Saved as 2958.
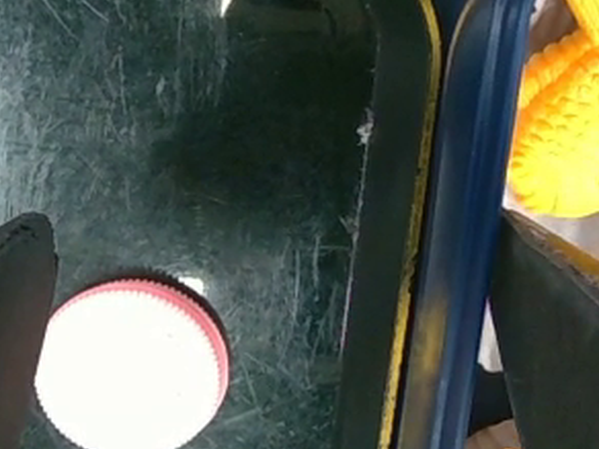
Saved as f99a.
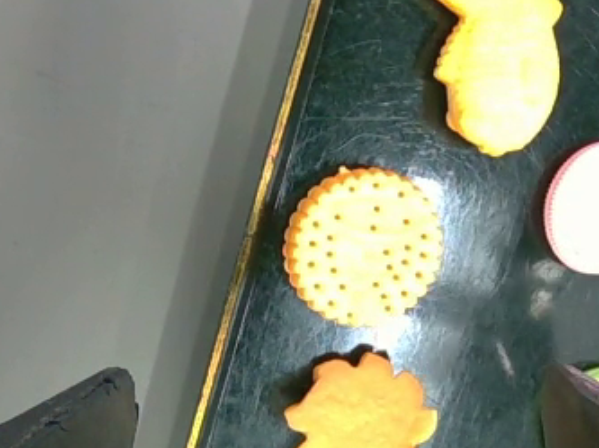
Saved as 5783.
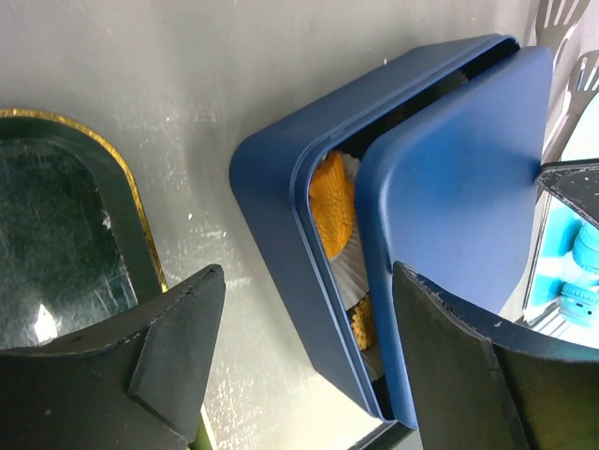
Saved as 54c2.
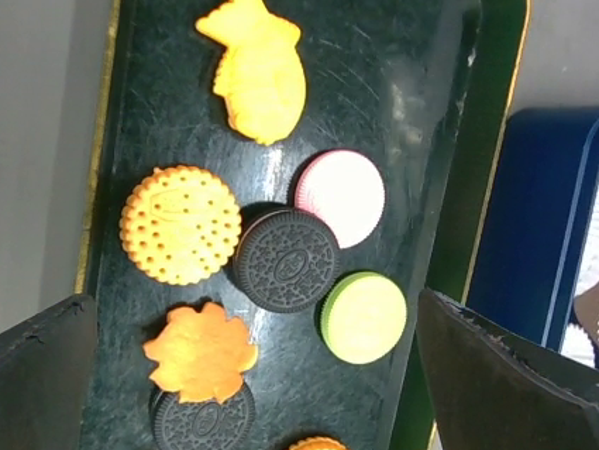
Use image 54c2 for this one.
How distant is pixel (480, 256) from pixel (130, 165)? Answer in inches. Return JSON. {"answer_in": 7.4}
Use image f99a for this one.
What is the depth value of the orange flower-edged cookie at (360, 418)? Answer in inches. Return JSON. {"answer_in": 8.3}
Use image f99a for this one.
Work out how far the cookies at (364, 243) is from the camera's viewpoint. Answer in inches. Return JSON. {"answer_in": 8.3}
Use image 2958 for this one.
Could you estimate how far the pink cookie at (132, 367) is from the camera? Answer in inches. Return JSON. {"answer_in": 7.7}
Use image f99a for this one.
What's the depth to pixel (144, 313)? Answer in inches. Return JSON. {"answer_in": 8.3}
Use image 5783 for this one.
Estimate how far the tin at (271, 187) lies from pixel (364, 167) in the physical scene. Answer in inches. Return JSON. {"answer_in": 1.5}
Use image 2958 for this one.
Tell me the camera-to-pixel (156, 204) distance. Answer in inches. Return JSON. {"answer_in": 7.3}
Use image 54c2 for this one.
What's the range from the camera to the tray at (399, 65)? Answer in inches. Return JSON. {"answer_in": 10.3}
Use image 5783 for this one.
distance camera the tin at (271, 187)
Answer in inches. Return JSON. {"answer_in": 5.9}
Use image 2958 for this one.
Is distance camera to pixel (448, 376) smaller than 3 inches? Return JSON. {"answer": false}
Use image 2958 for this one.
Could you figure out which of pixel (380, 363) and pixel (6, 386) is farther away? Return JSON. {"answer": "pixel (380, 363)"}
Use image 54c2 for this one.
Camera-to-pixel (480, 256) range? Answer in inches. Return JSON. {"answer_in": 11.8}
